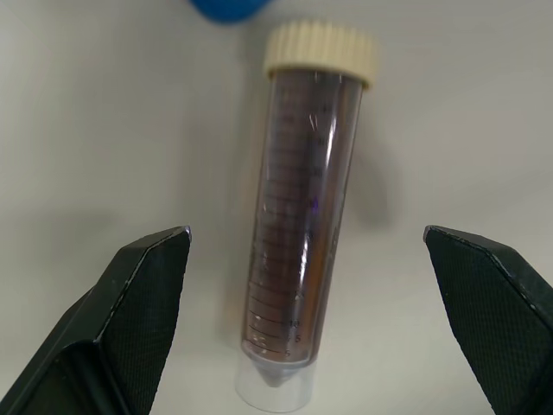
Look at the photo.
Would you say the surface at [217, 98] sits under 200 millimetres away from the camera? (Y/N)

Y

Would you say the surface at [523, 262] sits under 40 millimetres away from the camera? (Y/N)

N

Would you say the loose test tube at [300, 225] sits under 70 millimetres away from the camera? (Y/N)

N

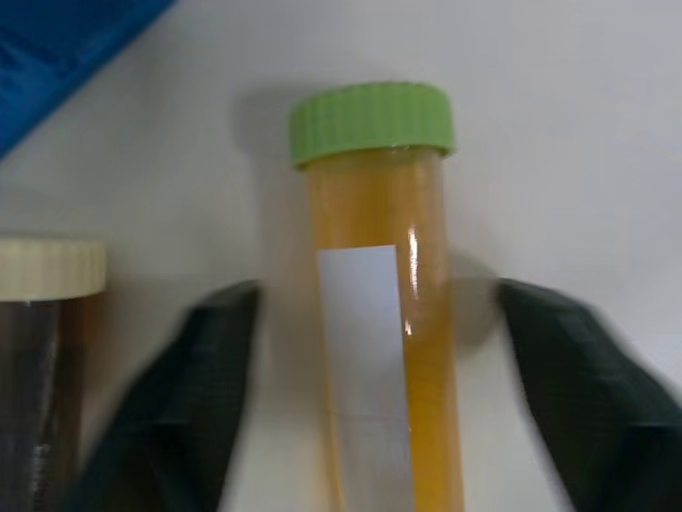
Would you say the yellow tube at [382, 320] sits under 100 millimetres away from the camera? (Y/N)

Y

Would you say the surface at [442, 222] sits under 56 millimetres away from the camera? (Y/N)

N

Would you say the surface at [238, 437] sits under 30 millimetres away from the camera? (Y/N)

N

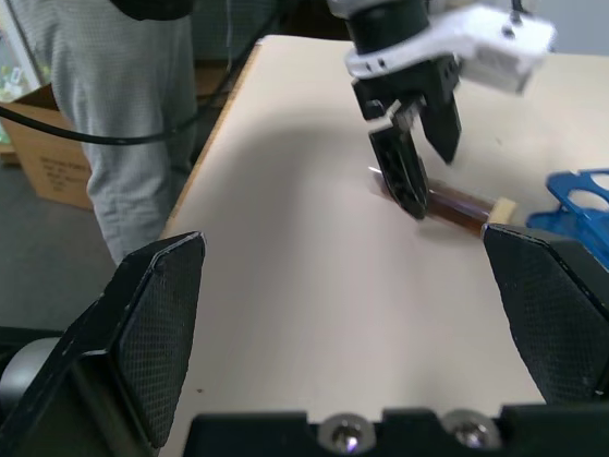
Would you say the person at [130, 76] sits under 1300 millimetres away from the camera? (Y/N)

Y

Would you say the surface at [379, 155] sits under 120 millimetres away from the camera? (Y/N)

N

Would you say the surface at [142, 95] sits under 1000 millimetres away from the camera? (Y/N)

Y

